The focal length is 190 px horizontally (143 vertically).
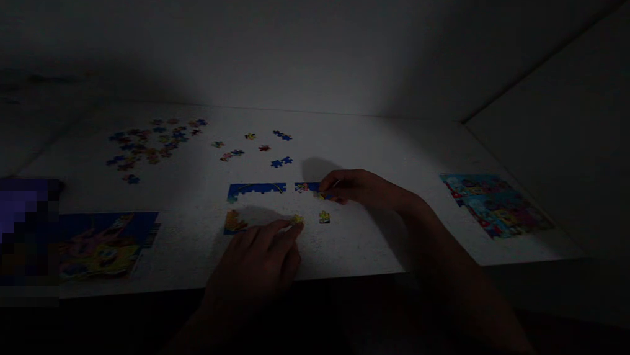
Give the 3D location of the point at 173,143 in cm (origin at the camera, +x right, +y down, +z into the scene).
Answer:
(-26.5, -8.6, 35.5)

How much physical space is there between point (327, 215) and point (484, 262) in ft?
0.786

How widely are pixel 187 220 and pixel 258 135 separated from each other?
24.1 centimetres

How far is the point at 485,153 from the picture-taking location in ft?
1.535

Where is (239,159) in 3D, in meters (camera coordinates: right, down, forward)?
(-0.141, -0.044, 0.354)

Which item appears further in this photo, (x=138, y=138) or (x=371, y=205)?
(x=138, y=138)

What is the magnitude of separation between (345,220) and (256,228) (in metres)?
0.139

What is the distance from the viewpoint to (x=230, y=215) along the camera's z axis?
0.291 meters

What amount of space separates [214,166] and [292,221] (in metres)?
0.189

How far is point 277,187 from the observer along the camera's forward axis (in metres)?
0.331

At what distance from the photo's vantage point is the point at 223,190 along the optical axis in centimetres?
31.3

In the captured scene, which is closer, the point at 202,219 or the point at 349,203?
the point at 202,219

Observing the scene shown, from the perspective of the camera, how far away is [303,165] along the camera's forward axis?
369 mm

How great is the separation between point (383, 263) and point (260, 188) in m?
0.236

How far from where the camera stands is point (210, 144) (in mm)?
366

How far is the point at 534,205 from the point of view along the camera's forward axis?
395mm

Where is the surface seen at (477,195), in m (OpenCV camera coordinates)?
(0.319, 0.048, 0.389)

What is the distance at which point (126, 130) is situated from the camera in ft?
1.159

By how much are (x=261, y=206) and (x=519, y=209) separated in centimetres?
48.5

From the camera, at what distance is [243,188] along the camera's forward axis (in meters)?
0.322
